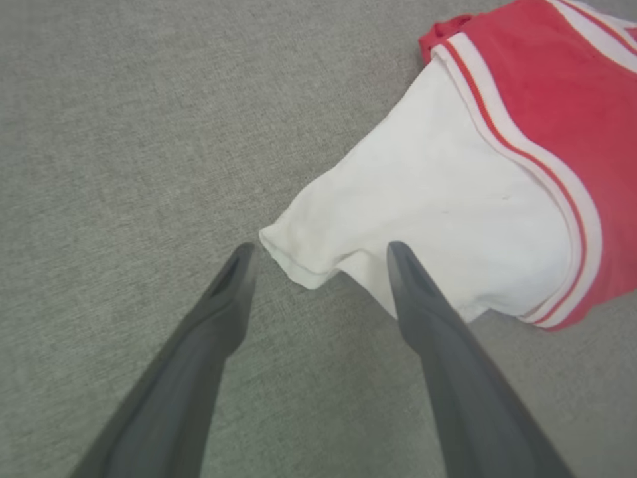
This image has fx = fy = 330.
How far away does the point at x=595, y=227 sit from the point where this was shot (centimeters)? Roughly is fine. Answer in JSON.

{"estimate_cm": 13}

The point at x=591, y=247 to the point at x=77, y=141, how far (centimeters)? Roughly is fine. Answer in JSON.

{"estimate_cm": 23}

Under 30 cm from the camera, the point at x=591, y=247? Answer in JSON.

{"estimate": true}

